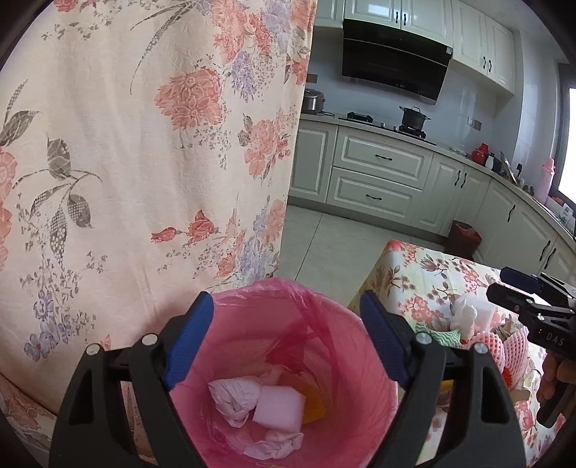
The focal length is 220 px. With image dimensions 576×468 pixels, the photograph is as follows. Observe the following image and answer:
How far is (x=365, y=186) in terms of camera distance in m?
1.589

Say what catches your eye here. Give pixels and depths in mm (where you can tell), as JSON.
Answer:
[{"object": "white foam block", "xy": [279, 409]}, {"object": "pink-lined bin", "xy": [346, 364], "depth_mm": 247}]

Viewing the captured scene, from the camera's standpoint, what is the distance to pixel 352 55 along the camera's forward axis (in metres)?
1.322

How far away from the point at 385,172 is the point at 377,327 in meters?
1.631

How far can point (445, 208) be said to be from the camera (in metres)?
1.430

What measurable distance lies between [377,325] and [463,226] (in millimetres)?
1856

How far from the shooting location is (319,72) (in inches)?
64.59

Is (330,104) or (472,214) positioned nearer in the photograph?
(472,214)

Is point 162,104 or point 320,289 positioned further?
point 320,289

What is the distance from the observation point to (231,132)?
0.268 m

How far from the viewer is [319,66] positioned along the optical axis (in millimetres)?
1608

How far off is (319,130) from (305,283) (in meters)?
1.073

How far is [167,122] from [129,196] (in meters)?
0.078

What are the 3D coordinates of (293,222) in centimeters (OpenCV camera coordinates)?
(5.1, -11.1, 168.8)

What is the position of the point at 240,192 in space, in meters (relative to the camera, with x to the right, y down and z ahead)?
(-0.074, -0.072, 0.347)

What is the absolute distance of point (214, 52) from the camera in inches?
6.26

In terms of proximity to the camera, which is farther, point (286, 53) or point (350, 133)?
point (350, 133)

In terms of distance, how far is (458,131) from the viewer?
1.454 m
